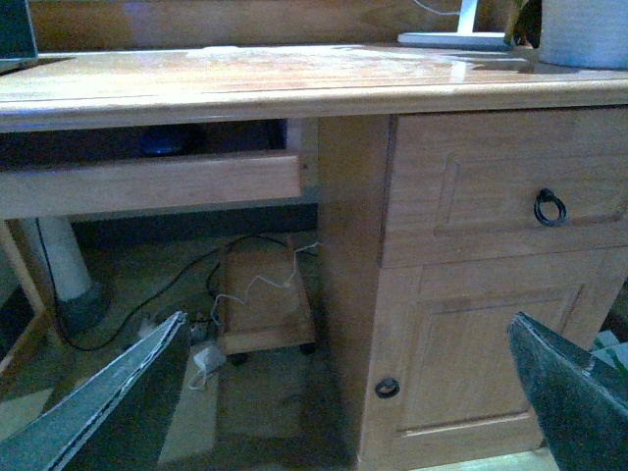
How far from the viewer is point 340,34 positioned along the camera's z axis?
86.4cm

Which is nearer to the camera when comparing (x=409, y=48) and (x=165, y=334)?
(x=165, y=334)

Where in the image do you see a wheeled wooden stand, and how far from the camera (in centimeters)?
[263,299], 113.0 centimeters

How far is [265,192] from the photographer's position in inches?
15.60

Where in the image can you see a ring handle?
(549, 206)

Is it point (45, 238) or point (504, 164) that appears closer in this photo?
point (504, 164)

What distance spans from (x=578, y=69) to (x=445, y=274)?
0.997ft

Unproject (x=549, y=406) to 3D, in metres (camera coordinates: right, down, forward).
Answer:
(0.052, 0.037, 0.086)

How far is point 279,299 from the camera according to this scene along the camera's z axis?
1126mm

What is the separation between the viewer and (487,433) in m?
0.765

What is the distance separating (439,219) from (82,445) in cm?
46.5

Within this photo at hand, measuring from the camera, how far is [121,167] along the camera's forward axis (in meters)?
0.366

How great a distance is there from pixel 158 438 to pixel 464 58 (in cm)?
63.6

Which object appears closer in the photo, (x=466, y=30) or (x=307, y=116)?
(x=307, y=116)

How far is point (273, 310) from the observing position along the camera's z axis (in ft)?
3.567

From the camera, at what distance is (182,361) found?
0.095 meters

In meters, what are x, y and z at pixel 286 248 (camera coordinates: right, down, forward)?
(-0.098, 0.030, 1.356)

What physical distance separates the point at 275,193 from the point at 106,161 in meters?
0.162

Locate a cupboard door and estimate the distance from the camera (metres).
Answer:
[471,364], 0.652 metres

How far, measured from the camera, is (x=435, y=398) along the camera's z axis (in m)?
0.688
